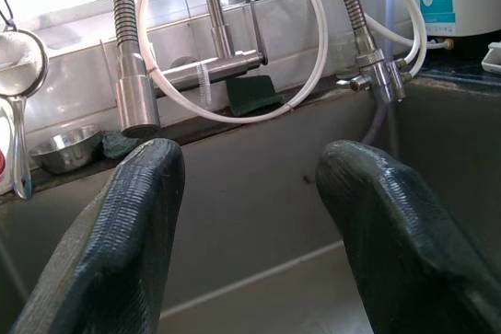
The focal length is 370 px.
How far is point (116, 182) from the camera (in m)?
0.070
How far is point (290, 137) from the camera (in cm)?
47.5
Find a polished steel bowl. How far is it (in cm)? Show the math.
Pixel: (67, 151)
Opposite edges: (37, 163), (101, 137)
Size in pixels = sqrt((101 - 37)^2 + (163 - 137)^2) = 69 px
Physical size ≈ 7.5 cm
Depth = focal length * physical size / size in pixels = 370 * 7.5 / 69 = 40.2 cm
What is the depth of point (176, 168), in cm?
9.3
